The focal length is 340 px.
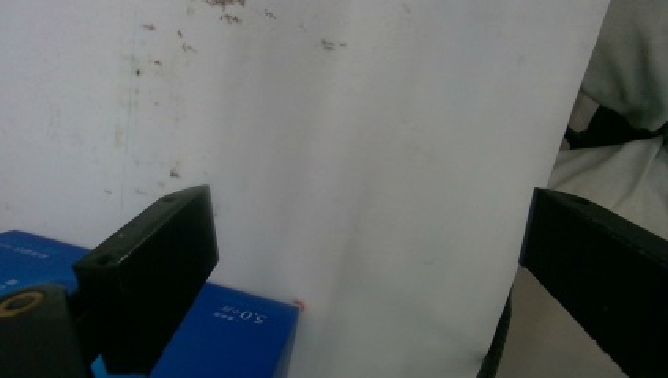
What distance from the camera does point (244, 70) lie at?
0.234m

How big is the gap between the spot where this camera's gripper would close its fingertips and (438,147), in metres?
0.136

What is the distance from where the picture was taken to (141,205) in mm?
260

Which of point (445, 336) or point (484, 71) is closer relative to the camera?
point (484, 71)

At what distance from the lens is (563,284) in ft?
0.267

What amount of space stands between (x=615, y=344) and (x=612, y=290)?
0.011m

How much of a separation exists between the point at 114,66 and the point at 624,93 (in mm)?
498

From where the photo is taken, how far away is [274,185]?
0.246 meters

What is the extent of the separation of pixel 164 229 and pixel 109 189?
0.232 m

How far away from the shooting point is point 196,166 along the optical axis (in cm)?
25.0

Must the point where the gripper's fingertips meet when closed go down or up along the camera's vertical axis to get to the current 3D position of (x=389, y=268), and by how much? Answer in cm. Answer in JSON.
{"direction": "down", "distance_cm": 5.0}

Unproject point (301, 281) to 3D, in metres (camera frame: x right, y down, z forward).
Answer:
(-0.025, 0.069, 0.257)

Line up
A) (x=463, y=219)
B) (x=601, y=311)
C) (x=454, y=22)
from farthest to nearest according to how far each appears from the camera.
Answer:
1. (x=463, y=219)
2. (x=454, y=22)
3. (x=601, y=311)

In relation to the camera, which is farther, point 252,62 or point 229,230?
point 229,230

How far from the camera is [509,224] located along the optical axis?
0.234 metres

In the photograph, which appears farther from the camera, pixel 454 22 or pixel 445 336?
pixel 445 336

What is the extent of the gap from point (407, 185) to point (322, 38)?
11.3 cm

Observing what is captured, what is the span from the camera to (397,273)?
0.815 feet

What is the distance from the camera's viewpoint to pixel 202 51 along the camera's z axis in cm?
23.4

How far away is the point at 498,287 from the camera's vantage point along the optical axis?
0.243 metres

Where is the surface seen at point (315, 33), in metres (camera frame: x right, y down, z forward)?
(-0.012, -0.103, 0.225)

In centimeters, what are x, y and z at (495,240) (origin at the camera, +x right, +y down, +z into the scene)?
(11.2, 3.5, 23.7)

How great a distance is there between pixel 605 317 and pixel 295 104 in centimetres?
20.2

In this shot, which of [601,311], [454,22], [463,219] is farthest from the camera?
[463,219]

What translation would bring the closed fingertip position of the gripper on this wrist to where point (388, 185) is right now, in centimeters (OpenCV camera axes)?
(2.8, -1.1, 12.4)

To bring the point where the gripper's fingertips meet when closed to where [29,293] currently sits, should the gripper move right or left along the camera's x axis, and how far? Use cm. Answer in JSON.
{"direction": "left", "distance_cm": 6.2}

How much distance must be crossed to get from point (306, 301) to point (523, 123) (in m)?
0.197
